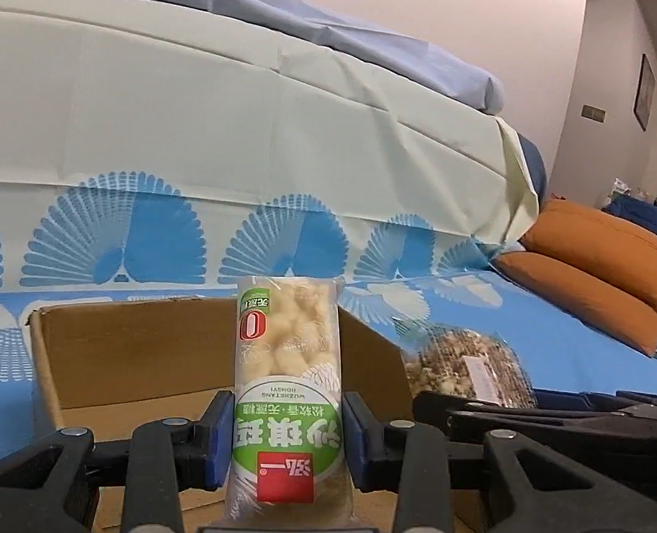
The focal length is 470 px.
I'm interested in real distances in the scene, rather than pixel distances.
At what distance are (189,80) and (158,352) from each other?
40.3 cm

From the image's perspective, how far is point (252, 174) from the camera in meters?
0.697

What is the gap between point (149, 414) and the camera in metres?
0.368

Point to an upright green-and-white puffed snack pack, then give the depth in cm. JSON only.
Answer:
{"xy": [286, 373], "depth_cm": 13.4}

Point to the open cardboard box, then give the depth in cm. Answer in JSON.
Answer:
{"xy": [128, 360], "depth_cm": 36.0}

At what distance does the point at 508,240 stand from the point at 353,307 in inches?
28.04

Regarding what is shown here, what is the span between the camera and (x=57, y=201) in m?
0.497

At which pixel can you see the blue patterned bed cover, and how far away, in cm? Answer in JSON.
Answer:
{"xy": [522, 335], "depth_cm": 86.3}

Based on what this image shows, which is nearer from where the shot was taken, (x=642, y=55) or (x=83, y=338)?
(x=83, y=338)

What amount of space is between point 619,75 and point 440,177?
93.79 inches

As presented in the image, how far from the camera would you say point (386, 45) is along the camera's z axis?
90.8cm

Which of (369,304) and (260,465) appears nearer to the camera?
(260,465)

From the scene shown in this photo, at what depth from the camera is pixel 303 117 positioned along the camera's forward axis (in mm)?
742

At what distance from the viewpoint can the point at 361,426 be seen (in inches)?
4.23

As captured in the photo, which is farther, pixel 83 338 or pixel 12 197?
pixel 12 197

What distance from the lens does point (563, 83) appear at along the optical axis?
1741mm

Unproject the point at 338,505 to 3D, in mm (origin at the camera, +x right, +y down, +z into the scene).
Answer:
(4, 68, 120)

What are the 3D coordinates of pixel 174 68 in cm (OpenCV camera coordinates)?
(-20.6, -27.7, 57.4)

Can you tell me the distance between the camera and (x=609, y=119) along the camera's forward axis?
8.198 ft

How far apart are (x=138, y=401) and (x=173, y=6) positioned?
1.741ft
